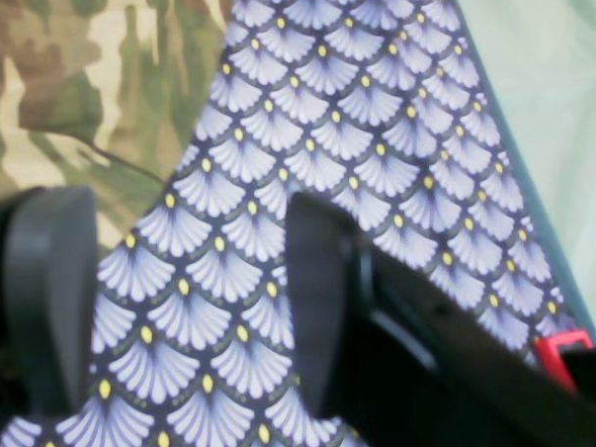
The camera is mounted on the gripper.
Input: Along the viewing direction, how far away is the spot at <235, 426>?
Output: About 7.7 in.
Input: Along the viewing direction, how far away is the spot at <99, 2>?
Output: About 9.7 in.
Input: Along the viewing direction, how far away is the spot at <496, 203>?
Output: About 12.5 in.
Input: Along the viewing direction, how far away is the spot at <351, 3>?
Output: About 13.0 in.
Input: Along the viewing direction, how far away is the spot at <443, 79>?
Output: About 13.3 in.
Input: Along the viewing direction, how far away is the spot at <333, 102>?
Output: About 11.7 in.
